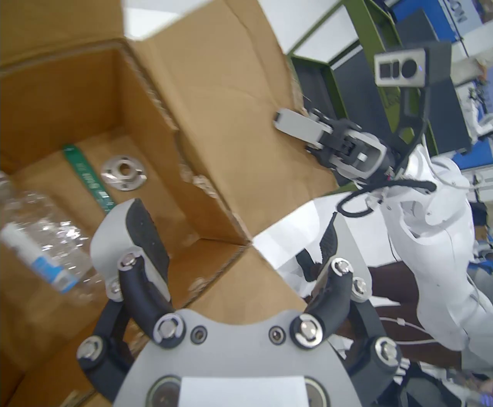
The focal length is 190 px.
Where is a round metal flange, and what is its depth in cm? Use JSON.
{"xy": [124, 173], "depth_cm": 28.2}
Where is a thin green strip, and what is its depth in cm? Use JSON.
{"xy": [90, 175], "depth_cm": 25.7}
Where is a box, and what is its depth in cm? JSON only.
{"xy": [58, 96], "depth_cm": 17.2}
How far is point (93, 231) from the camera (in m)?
0.25
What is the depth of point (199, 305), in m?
0.16
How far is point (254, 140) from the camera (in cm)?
20.9
